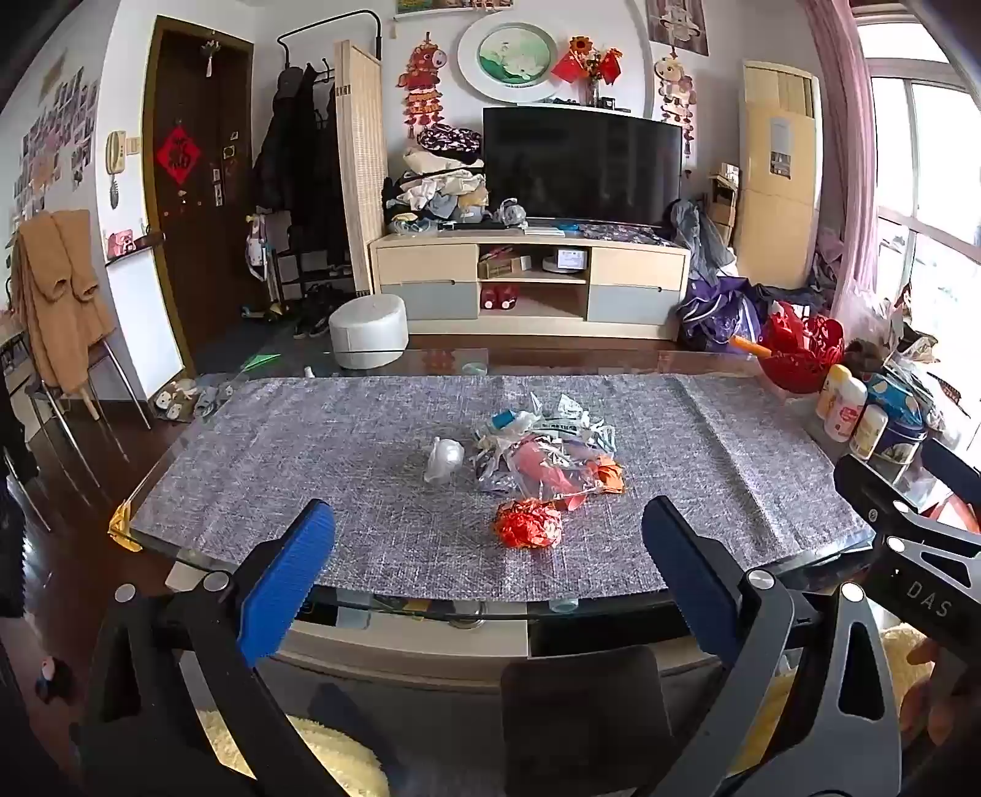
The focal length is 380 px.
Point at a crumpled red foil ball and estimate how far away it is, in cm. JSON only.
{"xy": [529, 523], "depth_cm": 32.7}
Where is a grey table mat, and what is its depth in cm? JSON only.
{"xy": [307, 466], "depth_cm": 44.1}
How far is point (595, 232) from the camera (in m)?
1.59
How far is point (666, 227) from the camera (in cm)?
177.1
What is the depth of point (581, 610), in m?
0.28
